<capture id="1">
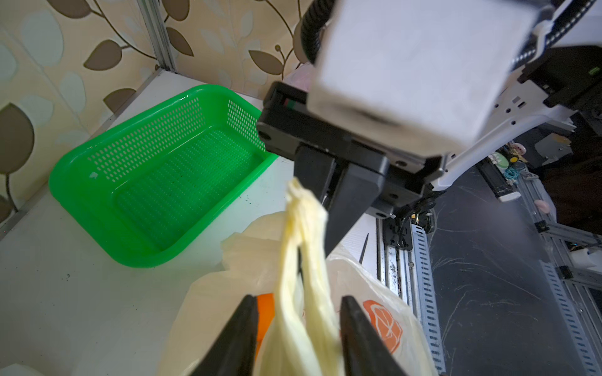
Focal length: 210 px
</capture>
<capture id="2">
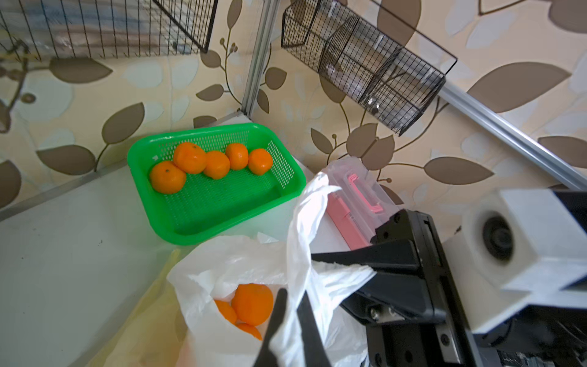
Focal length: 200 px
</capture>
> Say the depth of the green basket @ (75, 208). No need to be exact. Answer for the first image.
Around 331 millimeters.
